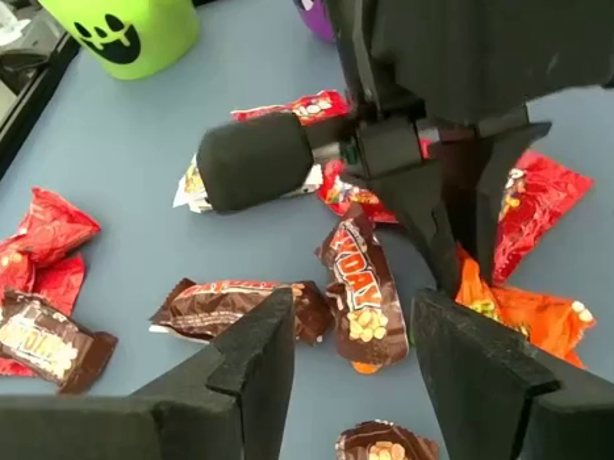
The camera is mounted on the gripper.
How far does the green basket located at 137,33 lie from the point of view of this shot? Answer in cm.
The depth is 38.8 centimeters.
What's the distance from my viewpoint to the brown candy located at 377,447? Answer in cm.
The brown candy located at 377,447 sits about 16.6 centimeters away.
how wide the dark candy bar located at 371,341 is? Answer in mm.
Close to 32 millimeters.
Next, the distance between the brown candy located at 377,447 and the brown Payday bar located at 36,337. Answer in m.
Roughly 0.208 meters in a straight line.
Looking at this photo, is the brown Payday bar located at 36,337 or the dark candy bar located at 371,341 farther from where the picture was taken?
Probably the brown Payday bar.
